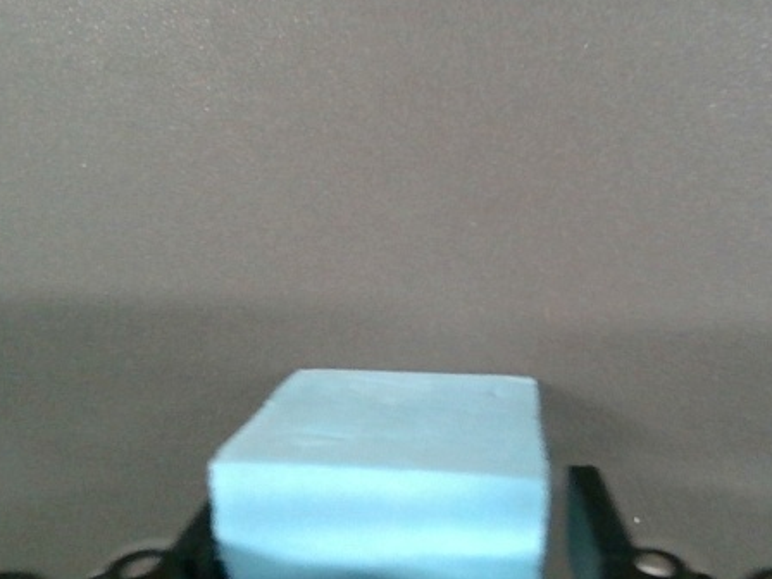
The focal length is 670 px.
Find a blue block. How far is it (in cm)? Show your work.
Position in the image: (381, 497)
Edge pixels: (214, 523), (547, 523)
Apparent size = 547 − 214 = 333 px
True size ≈ 5.7 cm
Distance = focal length × true size ÷ apparent size = 670 × 5.7 ÷ 333 = 11.5 cm
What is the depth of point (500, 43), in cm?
16.5
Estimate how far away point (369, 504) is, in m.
0.111
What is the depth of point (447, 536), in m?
0.110
